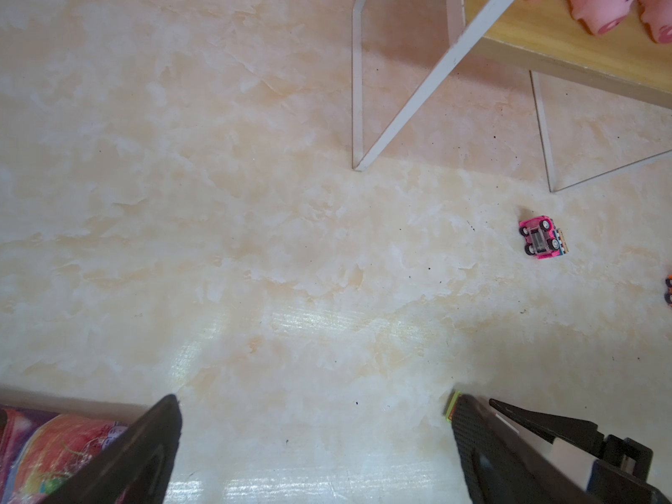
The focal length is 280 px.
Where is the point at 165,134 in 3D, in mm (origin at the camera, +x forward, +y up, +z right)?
(254, 104, -161)

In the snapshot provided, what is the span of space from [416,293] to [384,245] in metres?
0.058

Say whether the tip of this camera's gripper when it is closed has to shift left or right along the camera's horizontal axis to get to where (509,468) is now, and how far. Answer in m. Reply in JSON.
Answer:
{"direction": "right", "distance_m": 0.048}

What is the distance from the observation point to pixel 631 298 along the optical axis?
0.405m

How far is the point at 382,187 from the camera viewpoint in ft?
1.040

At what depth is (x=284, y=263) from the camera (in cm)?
26.7

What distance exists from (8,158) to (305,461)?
340mm

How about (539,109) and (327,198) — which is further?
(539,109)

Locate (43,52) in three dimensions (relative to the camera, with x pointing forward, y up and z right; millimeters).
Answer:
(233, 168, -263)

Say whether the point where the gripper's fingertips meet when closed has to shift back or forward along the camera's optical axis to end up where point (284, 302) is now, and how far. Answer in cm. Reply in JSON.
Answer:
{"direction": "forward", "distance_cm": 16.4}

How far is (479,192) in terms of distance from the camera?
0.359m

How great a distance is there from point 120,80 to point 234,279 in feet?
0.676

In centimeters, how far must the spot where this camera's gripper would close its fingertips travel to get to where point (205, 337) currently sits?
17.6

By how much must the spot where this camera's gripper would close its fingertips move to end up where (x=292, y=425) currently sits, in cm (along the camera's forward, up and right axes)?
(14.8, -9.2, -3.3)

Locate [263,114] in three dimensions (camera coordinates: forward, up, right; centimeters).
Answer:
(28.9, 13.5, -7.7)

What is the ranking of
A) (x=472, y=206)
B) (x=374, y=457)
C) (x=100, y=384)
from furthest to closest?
(x=472, y=206)
(x=374, y=457)
(x=100, y=384)

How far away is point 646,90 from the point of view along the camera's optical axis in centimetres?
21.2

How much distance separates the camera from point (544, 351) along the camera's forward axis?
0.343m

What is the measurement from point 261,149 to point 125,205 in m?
0.130

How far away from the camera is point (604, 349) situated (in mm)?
372

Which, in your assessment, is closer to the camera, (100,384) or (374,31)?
(100,384)

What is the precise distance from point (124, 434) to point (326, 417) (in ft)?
0.689

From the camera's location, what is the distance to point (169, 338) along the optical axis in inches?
8.91

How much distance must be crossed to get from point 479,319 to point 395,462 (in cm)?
16.3

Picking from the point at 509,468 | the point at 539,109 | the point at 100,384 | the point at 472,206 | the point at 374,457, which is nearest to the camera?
the point at 509,468

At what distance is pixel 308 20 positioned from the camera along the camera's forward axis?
0.328 m

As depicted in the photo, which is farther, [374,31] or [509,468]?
[374,31]
